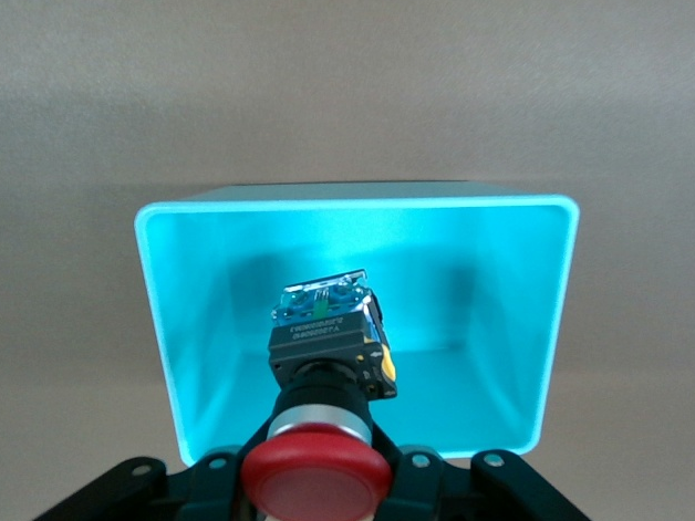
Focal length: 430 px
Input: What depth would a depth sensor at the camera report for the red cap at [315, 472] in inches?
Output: approx. 3.9 inches
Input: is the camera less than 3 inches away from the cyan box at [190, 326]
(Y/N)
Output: N
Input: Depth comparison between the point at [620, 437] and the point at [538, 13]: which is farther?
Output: the point at [620, 437]
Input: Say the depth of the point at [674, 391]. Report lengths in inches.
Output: approx. 10.0 inches
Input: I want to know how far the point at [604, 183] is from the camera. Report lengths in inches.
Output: approx. 8.2 inches
